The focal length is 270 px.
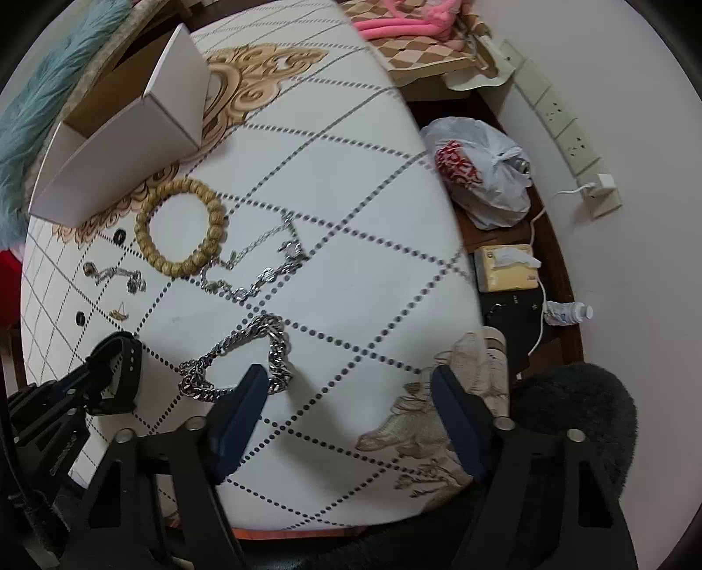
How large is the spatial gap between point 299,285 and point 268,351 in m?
0.04

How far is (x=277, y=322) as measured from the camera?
0.14 metres

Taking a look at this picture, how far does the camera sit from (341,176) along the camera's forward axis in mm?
147

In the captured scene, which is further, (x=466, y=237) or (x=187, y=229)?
(x=466, y=237)

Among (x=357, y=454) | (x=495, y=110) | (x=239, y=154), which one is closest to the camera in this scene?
(x=357, y=454)

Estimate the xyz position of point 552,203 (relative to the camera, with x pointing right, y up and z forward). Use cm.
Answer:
(46.5, 21.8, 45.9)

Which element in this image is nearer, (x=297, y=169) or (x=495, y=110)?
(x=297, y=169)

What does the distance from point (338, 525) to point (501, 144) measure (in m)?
0.63

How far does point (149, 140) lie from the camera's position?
0.12 m

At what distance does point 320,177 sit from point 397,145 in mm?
52

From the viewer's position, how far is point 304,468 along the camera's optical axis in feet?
0.44

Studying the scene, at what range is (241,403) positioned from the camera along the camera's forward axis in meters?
0.08

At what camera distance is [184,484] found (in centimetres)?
4.6

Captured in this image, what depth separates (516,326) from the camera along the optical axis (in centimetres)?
52.5

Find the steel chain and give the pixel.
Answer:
(237, 360)

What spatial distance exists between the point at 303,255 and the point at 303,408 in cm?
8.2

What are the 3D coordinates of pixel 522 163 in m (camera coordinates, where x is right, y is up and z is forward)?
(0.349, 0.272, 0.410)

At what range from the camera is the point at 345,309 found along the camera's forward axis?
140mm
